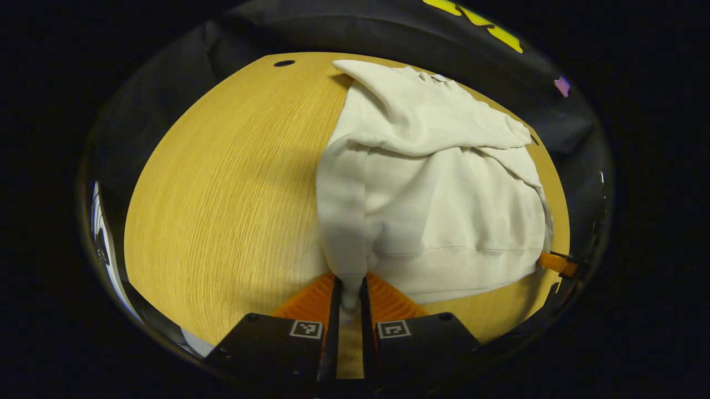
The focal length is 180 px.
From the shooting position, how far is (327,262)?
5.14 inches

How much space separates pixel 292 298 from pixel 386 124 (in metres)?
0.209

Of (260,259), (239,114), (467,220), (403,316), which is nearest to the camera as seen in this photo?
(403,316)

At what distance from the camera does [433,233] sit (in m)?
0.144

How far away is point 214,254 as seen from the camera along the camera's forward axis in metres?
0.117

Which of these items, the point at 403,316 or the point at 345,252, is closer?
the point at 403,316

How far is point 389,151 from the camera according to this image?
0.553 feet

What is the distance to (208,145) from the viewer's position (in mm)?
159

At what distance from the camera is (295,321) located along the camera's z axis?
6.7cm

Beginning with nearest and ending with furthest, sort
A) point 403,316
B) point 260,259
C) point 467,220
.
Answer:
1. point 403,316
2. point 260,259
3. point 467,220

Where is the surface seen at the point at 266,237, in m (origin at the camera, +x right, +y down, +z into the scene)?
(-0.072, 0.032, 0.131)

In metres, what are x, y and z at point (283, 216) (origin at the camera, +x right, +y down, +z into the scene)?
(-0.059, 0.013, 0.139)

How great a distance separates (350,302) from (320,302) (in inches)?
1.41

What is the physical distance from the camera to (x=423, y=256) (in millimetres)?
134

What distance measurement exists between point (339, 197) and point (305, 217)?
34 mm

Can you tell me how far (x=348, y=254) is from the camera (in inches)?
5.14

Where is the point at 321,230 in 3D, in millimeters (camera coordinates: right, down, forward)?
(-26, 25, 136)

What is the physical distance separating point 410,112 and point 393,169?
0.319 ft

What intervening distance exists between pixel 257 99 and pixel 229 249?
241mm

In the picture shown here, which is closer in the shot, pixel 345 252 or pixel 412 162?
pixel 345 252

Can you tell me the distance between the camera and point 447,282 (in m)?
0.127

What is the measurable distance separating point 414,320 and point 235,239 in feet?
0.487

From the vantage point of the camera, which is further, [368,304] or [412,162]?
[412,162]
